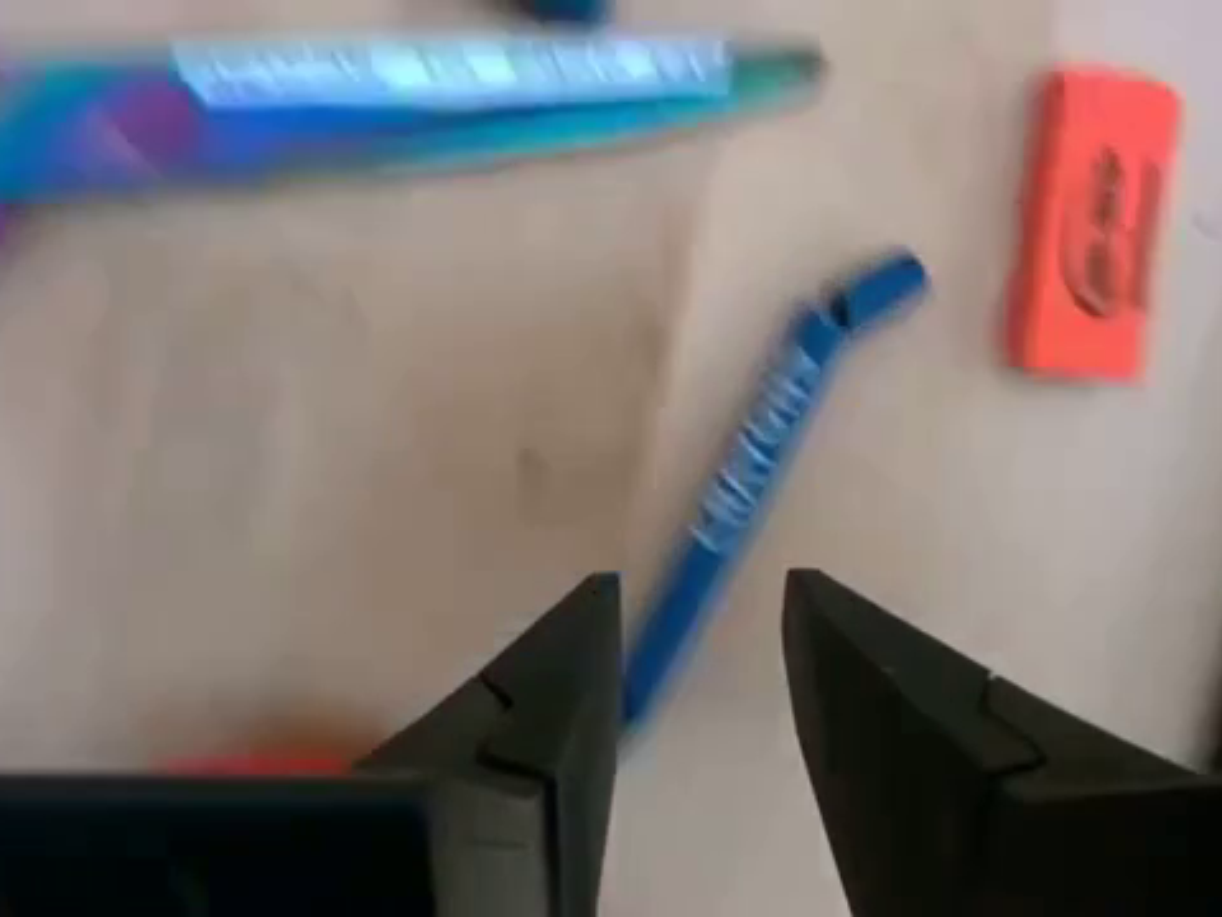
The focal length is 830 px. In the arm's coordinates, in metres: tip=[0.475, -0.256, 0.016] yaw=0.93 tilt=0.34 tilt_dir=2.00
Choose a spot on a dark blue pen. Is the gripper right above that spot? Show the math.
Dark blue pen: at (757, 459)
Where the gripper would land: (670, 578)
Error right in the picture ≈ 0.013 m
Error up in the picture ≈ 0.018 m
Picture right, in the arm's axes = (cos(yaw), sin(yaw)) = (cos(0.93), sin(0.93)) = (0.598, 0.802)
Picture up, in the arm's axes = (-sin(yaw), cos(yaw)) = (-0.802, 0.598)
Move = error right · picture right + error up · picture up = 0.013 · (0.598, 0.802) + 0.018 · (-0.802, 0.598) = (-0.007, 0.021) m
Goal = tip + move = (0.475, -0.256) + (-0.007, 0.021) = (0.468, -0.235) m
Distance to move = √((-0.007)² + 0.021²) = 0.022 m
Lined up (within 0.02 m)? 0.022 ≥ 0.02, so no
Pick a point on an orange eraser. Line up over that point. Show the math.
Orange eraser: at (1095, 227)
Where the gripper would land: (670, 578)
Error right in the picture ≈ 0.066 m
Error up in the picture ≈ 0.054 m
Picture right, in the arm's axes = (cos(yaw), sin(yaw)) = (cos(0.93), sin(0.93)) = (0.598, 0.802)
Picture up, in the arm's axes = (-sin(yaw), cos(yaw)) = (-0.802, 0.598)
Move = error right · picture right + error up · picture up = 0.066 · (0.598, 0.802) + 0.054 · (-0.802, 0.598) = (-0.004, 0.085) m
Goal = tip + move = (0.475, -0.256) + (-0.004, 0.085) = (0.471, -0.171) m
Distance to move = √((-0.004)² + 0.085²) = 0.085 m
Lined up before the move (within 0.02 m)? 0.085 ≥ 0.02, so no
